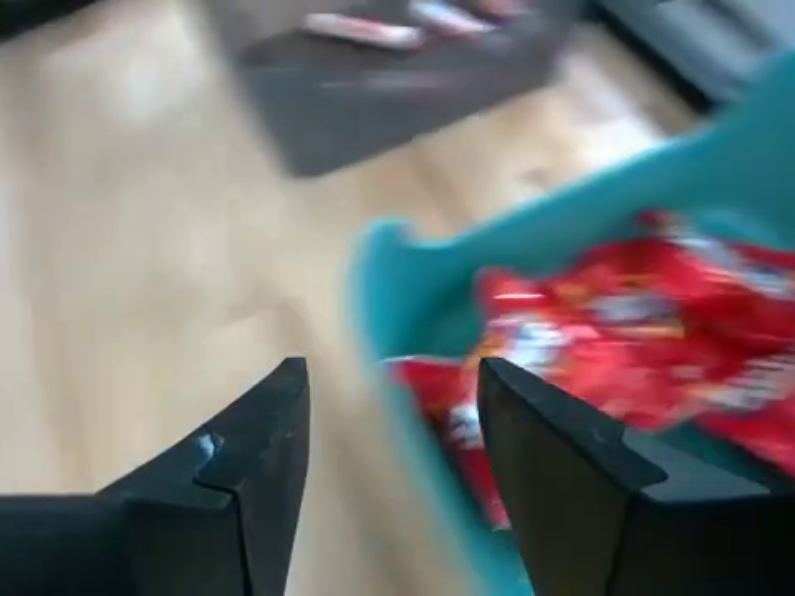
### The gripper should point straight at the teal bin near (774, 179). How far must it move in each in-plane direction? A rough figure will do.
right: 16cm, up: 2cm

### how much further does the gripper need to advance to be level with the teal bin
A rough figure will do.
13cm

